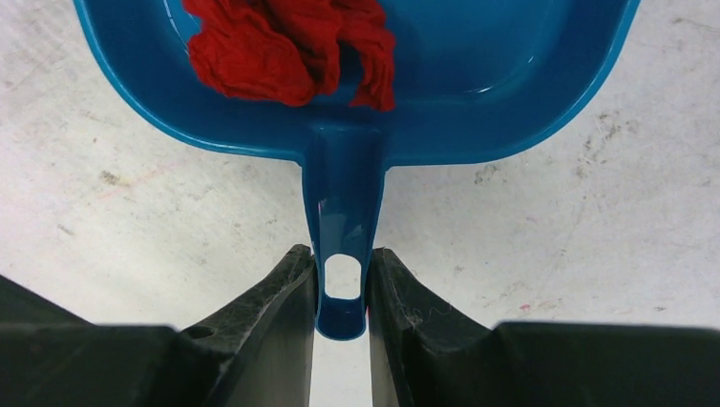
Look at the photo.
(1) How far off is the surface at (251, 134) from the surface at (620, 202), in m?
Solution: 0.151 meters
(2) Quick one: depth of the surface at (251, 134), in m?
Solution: 0.101 meters
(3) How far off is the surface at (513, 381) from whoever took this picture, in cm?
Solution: 3.2 centimeters
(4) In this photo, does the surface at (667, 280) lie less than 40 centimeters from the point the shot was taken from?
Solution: yes
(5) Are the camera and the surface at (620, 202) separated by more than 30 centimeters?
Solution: no
